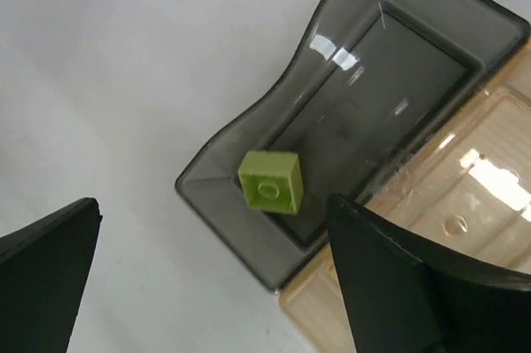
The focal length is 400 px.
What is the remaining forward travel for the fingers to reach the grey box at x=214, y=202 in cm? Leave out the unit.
4.2
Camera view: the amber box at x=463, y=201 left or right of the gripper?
right
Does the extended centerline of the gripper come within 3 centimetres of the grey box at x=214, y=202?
no
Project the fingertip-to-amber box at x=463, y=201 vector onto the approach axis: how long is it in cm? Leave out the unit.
3.4
